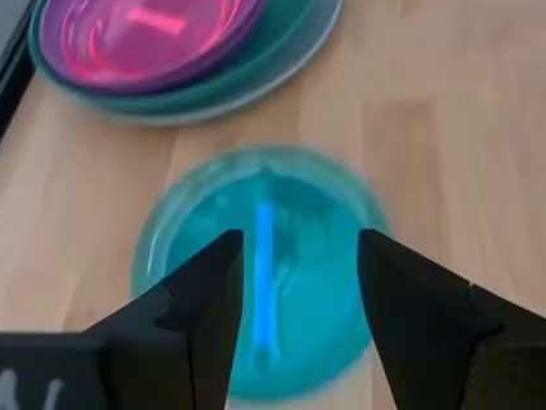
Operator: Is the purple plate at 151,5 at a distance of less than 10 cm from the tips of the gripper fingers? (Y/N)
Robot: N
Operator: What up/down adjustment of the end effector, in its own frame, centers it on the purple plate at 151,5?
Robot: up 7.6 cm
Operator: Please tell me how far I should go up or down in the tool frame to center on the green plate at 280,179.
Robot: down 4.0 cm
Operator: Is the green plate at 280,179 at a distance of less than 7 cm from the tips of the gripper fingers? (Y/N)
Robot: N
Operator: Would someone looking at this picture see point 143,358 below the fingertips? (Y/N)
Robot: Y
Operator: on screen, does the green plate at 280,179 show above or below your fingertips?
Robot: above
